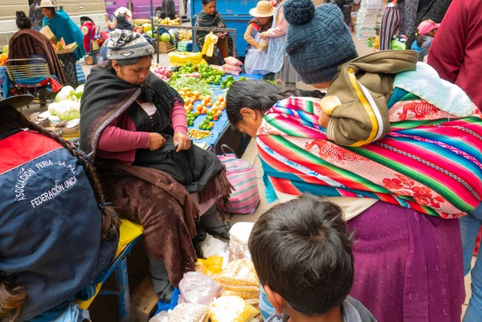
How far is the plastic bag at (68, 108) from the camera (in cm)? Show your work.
Opposite edges: (54, 110), (79, 110)
Real size ≈ 24.1 cm
Size in the image = 79 - 54 = 25 px
Focal length ≈ 390 px
Distance = focal length × real size / size in the image = 390 × 24.1 / 25 = 376.0 cm
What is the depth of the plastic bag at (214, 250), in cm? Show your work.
Opposite edges: (200, 244), (228, 255)
Real size ≈ 22.8 cm
Size in the image = √((228 - 200)² + (255 - 244)²) = 30 px
Distance = focal length × real size / size in the image = 390 × 22.8 / 30 = 296.4 cm
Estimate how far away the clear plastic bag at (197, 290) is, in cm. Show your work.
Opposite edges: (178, 287), (221, 287)
Real size ≈ 26.7 cm
Size in the image = 221 - 178 = 43 px
Distance = focal length × real size / size in the image = 390 × 26.7 / 43 = 242.2 cm
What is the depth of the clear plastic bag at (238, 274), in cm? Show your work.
Opposite edges: (217, 277), (257, 277)
Real size ≈ 24.7 cm
Size in the image = 257 - 217 = 40 px
Distance = focal length × real size / size in the image = 390 × 24.7 / 40 = 240.8 cm
